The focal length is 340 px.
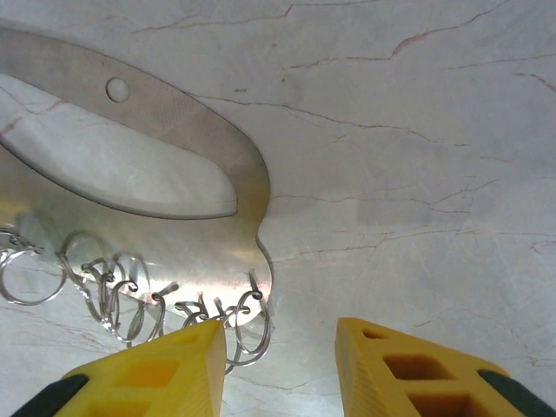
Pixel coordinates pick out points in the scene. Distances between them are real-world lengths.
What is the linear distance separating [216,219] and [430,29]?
9.3 centimetres

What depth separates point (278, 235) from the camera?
0.127 metres

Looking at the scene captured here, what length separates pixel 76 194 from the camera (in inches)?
5.05

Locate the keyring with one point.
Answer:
(191,113)

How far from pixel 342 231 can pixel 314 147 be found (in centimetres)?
3.2

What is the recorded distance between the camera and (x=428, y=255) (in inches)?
4.92

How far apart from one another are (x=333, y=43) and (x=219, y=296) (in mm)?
101

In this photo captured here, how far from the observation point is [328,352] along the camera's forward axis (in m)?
0.141

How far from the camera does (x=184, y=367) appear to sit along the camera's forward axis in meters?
0.067

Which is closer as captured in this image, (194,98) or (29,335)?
(194,98)

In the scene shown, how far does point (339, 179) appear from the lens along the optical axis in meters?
0.119

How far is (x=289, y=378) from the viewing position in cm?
14.7

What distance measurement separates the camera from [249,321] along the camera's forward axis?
140 millimetres

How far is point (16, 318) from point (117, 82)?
0.380ft

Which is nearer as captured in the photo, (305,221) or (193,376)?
(193,376)

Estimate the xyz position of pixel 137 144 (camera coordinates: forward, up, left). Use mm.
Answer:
(121, 23, 48)

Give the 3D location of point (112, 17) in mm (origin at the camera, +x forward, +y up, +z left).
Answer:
(108, 62, 52)

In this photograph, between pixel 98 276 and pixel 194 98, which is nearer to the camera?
pixel 194 98
